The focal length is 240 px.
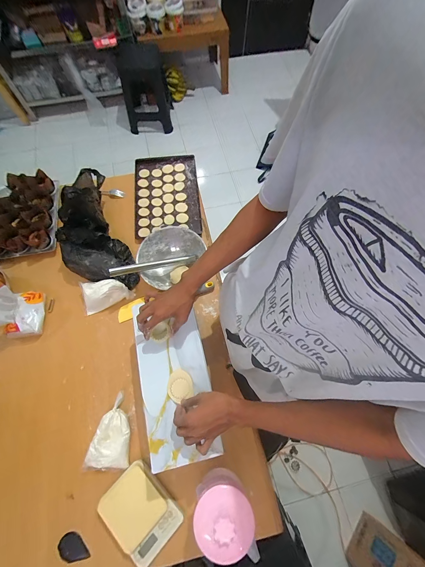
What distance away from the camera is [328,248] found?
250 millimetres

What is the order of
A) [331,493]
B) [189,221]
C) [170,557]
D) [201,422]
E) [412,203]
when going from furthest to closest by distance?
[331,493]
[189,221]
[170,557]
[201,422]
[412,203]

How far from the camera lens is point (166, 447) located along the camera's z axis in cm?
52.6

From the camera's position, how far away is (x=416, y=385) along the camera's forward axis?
20.9 cm

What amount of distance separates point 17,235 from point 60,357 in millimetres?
419

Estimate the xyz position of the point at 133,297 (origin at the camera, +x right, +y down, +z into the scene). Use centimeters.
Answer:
(-25.2, 4.6, 76.9)

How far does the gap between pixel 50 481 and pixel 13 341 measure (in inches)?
15.62

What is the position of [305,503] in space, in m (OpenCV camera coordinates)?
(0.473, 1.120, 1.231)

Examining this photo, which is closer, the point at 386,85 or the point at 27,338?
the point at 386,85

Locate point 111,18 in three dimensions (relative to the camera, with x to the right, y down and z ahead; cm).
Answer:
(-74.8, -196.8, 180.0)

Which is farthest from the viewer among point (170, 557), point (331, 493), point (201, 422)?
point (331, 493)

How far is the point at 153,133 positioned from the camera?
2.090 metres

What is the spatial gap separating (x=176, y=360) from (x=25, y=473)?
50.2cm

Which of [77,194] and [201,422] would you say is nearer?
[201,422]

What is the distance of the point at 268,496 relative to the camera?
2.016 feet

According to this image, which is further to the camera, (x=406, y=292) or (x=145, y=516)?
(x=145, y=516)

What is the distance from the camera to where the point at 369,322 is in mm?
228

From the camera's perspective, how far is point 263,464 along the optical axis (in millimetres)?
655

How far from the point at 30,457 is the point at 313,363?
2.537ft

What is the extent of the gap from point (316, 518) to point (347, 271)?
5.177 feet

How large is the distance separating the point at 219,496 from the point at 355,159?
0.633 metres

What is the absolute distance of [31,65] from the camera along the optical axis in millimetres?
1565

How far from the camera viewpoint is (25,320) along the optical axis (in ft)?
2.302
